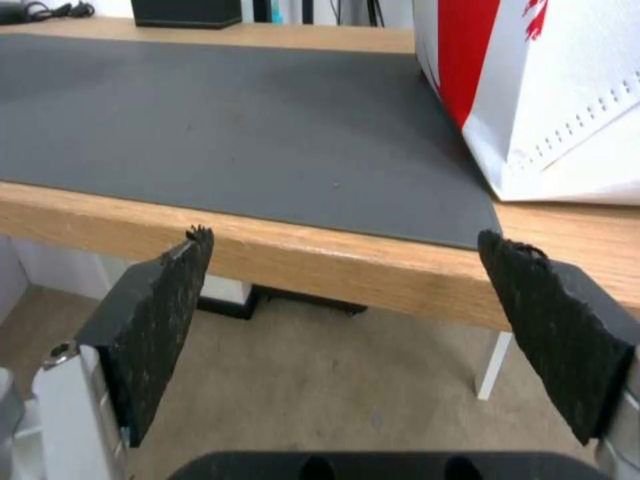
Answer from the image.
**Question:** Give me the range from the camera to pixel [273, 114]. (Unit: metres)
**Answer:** 0.330 metres

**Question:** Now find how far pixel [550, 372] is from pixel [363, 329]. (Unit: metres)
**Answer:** 1.117 metres

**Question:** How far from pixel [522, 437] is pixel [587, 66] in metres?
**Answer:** 1.047 metres

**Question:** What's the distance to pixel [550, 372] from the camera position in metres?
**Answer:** 0.092 metres

